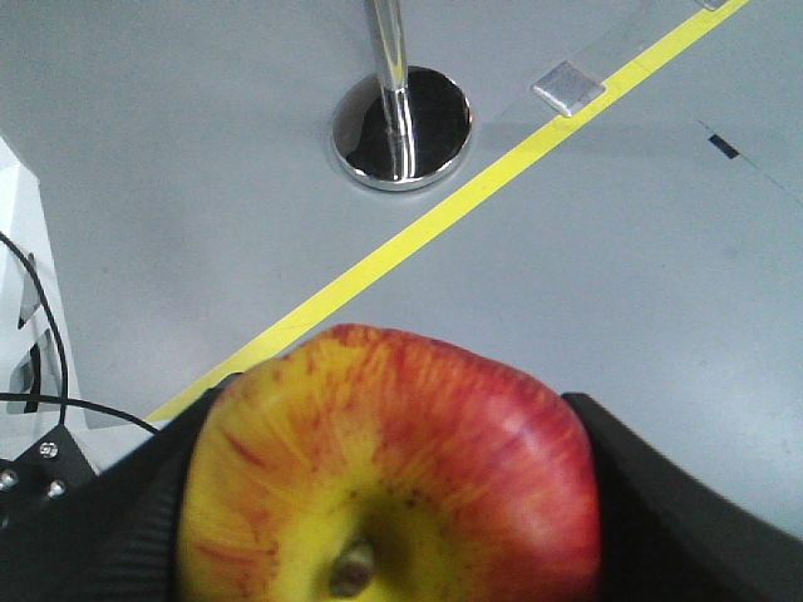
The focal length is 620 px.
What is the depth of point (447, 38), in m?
1.500
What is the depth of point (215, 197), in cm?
136.6
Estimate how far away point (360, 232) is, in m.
1.294
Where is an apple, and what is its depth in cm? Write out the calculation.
Pixel: (374, 464)
Edge pixels: (191, 463), (591, 463)
Apparent span = 591 − 191 = 400 px
Real span ≈ 6.1 cm
Depth = focal length × real span / apparent span = 620 × 6.1 / 400 = 9.5 cm
